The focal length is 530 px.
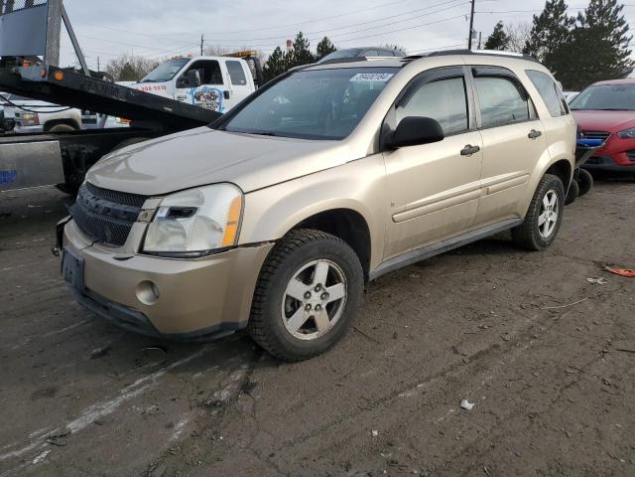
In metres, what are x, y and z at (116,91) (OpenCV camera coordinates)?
(-2.21, -1.61, 5.85)

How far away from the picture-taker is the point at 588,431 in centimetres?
255

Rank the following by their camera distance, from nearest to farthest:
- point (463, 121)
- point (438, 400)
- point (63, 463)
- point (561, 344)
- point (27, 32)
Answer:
1. point (63, 463)
2. point (438, 400)
3. point (561, 344)
4. point (463, 121)
5. point (27, 32)

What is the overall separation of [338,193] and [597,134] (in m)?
7.42

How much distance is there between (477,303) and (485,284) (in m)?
0.43

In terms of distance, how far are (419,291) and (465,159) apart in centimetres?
109

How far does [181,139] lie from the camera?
3.85 meters

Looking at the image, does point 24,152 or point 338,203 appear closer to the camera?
point 338,203

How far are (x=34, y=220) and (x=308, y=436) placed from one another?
551cm

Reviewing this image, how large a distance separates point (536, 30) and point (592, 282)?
54.1 meters

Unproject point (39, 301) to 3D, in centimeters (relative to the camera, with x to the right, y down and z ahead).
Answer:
(-212, 48, 405)

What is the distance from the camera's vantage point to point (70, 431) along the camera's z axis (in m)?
2.56

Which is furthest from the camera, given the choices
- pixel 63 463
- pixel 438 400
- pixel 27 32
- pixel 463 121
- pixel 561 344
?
pixel 27 32

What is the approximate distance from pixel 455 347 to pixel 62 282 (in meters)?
3.20

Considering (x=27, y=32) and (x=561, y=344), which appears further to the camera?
(x=27, y=32)

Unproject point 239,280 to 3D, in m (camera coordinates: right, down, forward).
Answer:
(-0.40, 0.22, 2.76)

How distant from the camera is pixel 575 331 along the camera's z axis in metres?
3.56

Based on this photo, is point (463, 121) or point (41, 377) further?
point (463, 121)

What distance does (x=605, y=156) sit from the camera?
8.77m

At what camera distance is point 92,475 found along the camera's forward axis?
2277 millimetres

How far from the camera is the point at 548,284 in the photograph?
173 inches

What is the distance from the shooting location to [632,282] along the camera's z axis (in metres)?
4.43

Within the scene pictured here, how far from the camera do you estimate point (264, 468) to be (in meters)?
2.33
